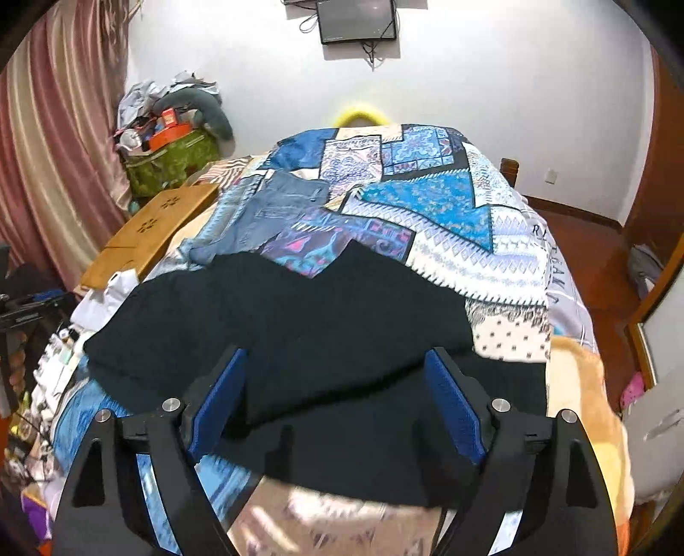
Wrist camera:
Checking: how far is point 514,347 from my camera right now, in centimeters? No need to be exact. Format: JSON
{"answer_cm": 26}

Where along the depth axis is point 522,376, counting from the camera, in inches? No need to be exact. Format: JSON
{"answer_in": 9}

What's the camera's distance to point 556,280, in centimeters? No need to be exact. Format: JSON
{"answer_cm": 33}

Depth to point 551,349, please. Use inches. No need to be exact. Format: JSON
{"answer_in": 9}

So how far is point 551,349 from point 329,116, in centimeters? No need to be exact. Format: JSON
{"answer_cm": 155}

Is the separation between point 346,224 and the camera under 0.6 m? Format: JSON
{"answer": true}

